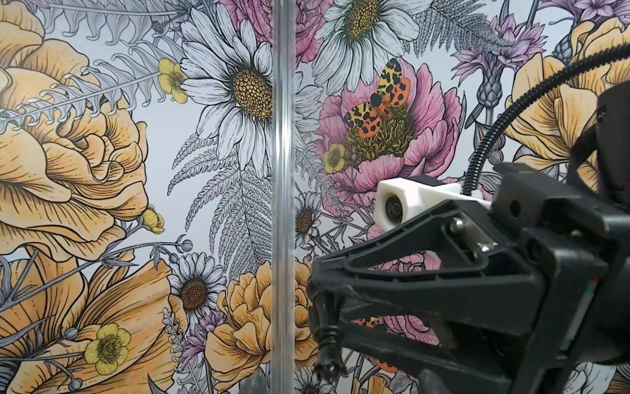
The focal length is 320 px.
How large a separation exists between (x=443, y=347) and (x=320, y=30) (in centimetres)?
75.6

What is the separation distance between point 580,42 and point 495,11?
0.462 feet

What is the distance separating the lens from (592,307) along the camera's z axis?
10.6 centimetres

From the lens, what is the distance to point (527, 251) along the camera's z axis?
0.363ft

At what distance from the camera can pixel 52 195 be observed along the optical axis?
1.517ft

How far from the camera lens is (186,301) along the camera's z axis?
0.596 m

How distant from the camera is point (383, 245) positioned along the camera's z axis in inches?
5.60

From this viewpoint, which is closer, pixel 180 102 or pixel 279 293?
pixel 180 102

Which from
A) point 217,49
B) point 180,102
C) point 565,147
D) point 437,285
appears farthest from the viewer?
point 217,49

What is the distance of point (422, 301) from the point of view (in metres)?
0.113

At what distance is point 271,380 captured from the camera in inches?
29.15

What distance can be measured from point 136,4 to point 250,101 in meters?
0.249

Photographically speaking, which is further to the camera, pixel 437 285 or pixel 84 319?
pixel 84 319

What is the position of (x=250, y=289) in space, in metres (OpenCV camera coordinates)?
(-0.135, 0.189, 0.715)

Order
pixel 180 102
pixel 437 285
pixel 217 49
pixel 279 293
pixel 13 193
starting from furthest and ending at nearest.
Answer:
1. pixel 279 293
2. pixel 217 49
3. pixel 180 102
4. pixel 13 193
5. pixel 437 285

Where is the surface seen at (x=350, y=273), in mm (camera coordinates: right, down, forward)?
(14, 28, 126)

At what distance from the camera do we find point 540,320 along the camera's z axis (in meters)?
0.105

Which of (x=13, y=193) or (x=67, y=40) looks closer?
(x=13, y=193)

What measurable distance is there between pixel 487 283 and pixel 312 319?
2.66 inches

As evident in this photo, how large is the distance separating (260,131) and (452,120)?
416 mm

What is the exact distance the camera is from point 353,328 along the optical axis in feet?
0.415

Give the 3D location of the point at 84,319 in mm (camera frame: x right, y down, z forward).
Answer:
(-316, 160, 479)

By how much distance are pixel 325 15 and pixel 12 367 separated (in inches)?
30.34
